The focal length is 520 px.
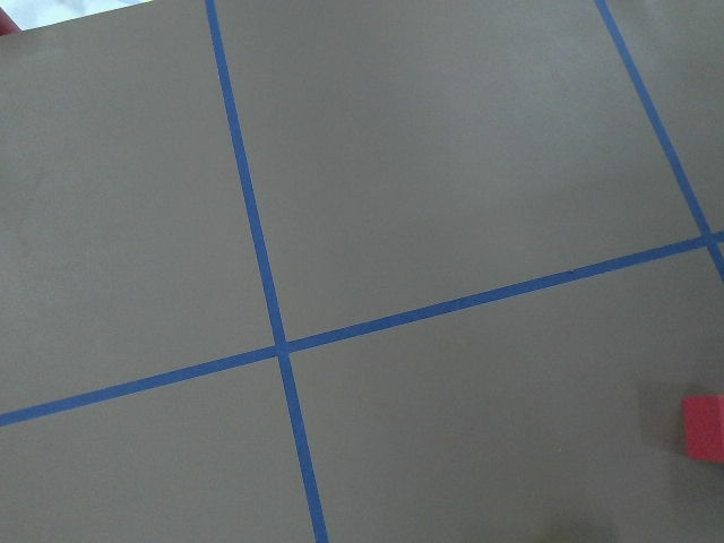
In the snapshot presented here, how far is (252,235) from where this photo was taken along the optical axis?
0.493 m

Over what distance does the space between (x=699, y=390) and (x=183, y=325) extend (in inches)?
17.84

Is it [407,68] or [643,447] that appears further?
[407,68]

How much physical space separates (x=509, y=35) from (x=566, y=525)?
0.466 m

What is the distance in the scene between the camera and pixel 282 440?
17.53 inches

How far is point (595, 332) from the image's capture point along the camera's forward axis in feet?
1.518

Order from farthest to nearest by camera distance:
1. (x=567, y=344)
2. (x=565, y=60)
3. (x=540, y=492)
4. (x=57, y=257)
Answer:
(x=565, y=60) → (x=57, y=257) → (x=567, y=344) → (x=540, y=492)

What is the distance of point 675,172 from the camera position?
49.9 cm

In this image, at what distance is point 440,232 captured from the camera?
0.489 meters

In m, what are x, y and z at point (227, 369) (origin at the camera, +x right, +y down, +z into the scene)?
(-0.118, 0.084, 0.462)

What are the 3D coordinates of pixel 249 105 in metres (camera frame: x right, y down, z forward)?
(-0.113, -0.169, 0.528)

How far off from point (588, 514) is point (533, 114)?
1.196 ft

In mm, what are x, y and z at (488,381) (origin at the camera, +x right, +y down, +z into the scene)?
(109, 93, 454)

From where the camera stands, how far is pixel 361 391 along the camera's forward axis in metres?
0.454

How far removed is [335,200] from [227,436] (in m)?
0.232

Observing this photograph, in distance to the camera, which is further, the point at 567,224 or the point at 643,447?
the point at 567,224

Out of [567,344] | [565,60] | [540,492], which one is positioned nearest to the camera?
[540,492]

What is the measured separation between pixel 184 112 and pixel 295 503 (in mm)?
385

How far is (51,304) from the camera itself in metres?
0.480

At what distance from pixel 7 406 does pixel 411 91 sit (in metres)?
0.474

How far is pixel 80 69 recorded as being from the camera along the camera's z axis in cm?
54.5

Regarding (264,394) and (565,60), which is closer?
(264,394)

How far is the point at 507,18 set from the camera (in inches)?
21.58
